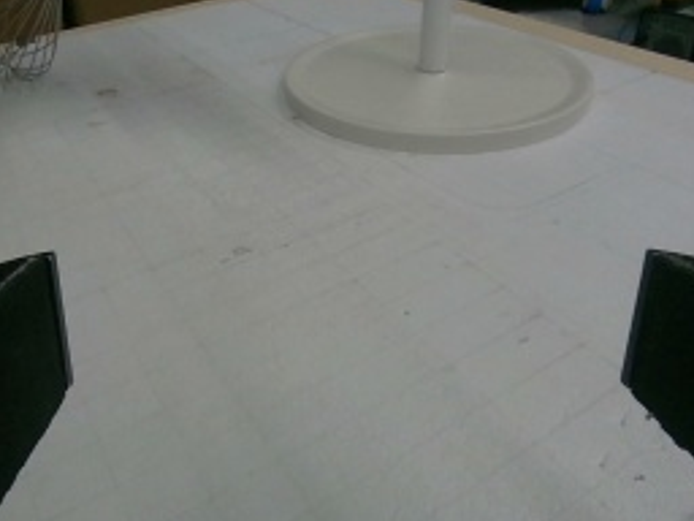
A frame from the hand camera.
How much further from the lens than pixel (74,120) is pixel (147,66), in centimetres?
Answer: ~8.4 centimeters
Which lies at the greater depth: pixel (188,492) or pixel (361,275)?
Answer: pixel (361,275)
Between pixel (117,297) and pixel (559,169), which is nearer the lens?
Answer: pixel (117,297)
Where along the depth axis is pixel (378,316), counting from the camera, in centimetres?
Answer: ~23.6 centimeters
Based on this photo, what's the distance between pixel (361,275) and pixel (74,120), in centimetres?
Answer: ~26.0 centimeters
